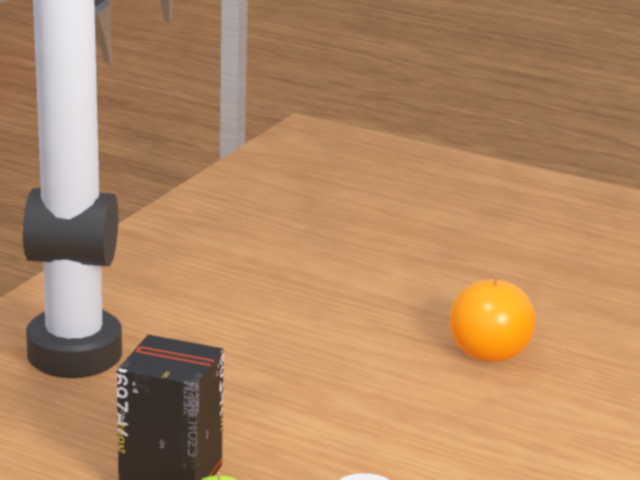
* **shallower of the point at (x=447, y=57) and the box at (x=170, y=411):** The box at (x=170, y=411).
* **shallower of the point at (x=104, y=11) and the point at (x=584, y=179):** The point at (x=104, y=11).
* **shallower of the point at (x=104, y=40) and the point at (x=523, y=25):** The point at (x=104, y=40).
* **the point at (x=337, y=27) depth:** 5.00 m.
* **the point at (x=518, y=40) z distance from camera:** 4.95 m.
